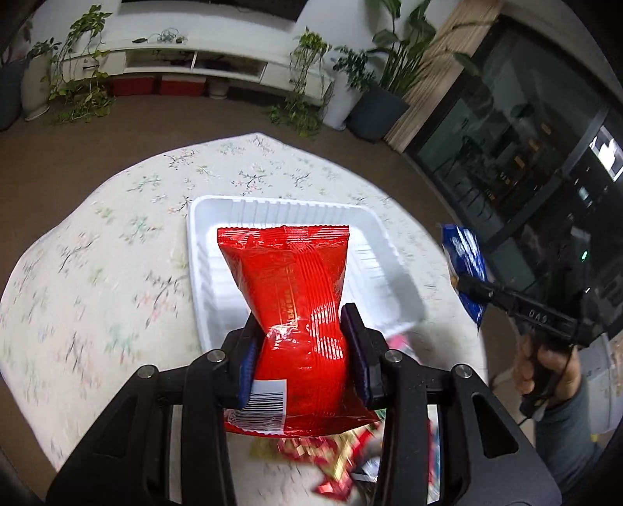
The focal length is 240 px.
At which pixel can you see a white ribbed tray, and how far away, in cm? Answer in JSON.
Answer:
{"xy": [273, 208], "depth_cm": 33.5}

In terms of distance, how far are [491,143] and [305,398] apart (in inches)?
125.44

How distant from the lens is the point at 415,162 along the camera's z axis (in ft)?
8.493

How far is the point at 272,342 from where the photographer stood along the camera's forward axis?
0.090 m

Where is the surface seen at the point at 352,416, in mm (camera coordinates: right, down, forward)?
(22, 75, 88)

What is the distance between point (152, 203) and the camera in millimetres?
288

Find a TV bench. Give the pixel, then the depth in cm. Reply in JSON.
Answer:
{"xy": [187, 58], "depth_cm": 127.0}

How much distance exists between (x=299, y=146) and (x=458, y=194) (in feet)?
6.839

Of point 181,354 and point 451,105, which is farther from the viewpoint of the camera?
point 451,105

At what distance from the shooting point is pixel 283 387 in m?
0.084

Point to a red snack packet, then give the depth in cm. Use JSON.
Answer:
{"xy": [290, 288], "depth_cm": 10.7}

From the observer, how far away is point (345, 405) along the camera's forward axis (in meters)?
0.087

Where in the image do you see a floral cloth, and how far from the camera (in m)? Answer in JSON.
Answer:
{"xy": [97, 253], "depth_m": 0.212}

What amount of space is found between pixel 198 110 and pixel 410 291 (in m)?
1.806

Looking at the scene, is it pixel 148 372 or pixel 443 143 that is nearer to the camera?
pixel 148 372

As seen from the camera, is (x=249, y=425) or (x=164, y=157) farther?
(x=164, y=157)

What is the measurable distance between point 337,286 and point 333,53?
89.97 inches

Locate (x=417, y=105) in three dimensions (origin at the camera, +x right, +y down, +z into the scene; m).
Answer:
(1.193, -1.517, 1.992)

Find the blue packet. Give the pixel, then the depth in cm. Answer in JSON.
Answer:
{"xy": [465, 257], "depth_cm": 17.8}

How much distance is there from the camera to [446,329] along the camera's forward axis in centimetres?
38.8

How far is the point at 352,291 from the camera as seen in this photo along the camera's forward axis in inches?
13.56

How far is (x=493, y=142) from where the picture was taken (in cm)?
194.9
